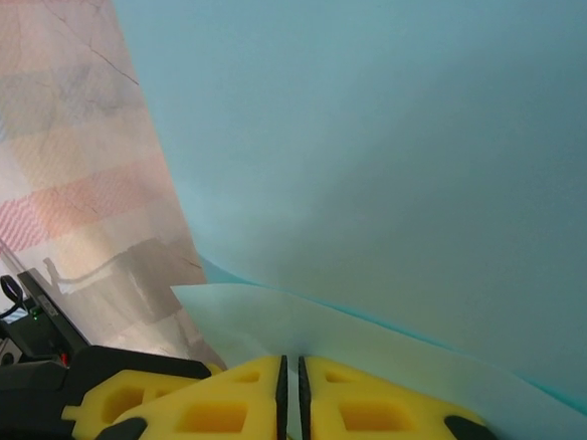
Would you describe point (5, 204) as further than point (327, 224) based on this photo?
Yes

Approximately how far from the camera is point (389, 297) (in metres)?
0.066

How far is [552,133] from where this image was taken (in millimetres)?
41

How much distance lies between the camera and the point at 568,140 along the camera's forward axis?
41 millimetres

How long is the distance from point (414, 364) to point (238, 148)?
5.1 cm

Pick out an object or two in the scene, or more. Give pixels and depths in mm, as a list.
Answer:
- sheet [373, 135]: 57 mm

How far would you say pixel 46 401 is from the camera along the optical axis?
0.330ft

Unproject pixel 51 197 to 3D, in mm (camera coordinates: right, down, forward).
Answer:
(-132, -12, 212)

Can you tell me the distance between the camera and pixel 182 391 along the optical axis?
7.1cm

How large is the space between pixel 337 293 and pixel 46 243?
0.903 ft

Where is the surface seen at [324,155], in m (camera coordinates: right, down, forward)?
(0.005, -0.010, 0.064)

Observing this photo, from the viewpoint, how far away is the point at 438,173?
5.2cm

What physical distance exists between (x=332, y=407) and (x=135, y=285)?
126 millimetres

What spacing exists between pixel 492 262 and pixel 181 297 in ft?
0.278

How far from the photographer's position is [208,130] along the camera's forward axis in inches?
3.26

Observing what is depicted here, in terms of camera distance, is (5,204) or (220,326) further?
(5,204)

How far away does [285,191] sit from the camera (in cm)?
7.3

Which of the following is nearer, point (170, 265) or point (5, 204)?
point (170, 265)
